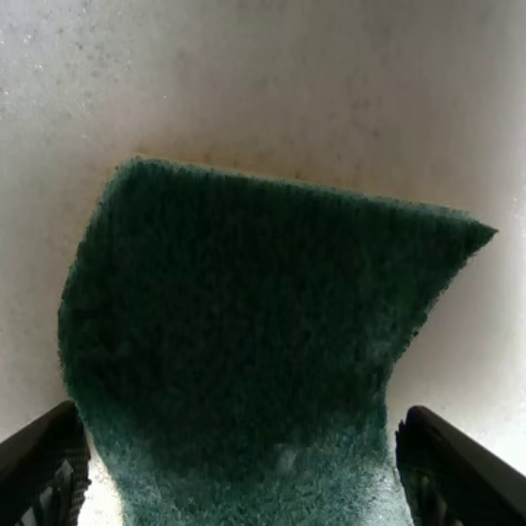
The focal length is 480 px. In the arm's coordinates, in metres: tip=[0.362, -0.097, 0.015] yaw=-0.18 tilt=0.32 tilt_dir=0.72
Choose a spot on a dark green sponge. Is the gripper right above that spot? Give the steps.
Dark green sponge: at (254, 336)
Spot straight below the gripper: (239, 431)
Offset right in the image ≈ 0.001 m
Offset up in the image ≈ 0.023 m
Image right, in the arm's axes = (cos(yaw), sin(yaw)) = (cos(-0.18), sin(-0.18)) = (0.984, -0.179)
Image up, in the arm's axes = (-sin(yaw), cos(yaw)) = (0.179, 0.984)
Move = offset right * image right + offset up * image up = 0.001 * (0.984, -0.179) + 0.023 * (0.179, 0.984) = (0.005, 0.022) m
Target = tip + move = (0.362, -0.097) + (0.005, 0.022) = (0.367, -0.075) m
Length of the move = sqrt(0.005^2 + 0.022^2) = 0.023 m
Lined up (within 0.02 m)? 0.023 >= 0.02, so no
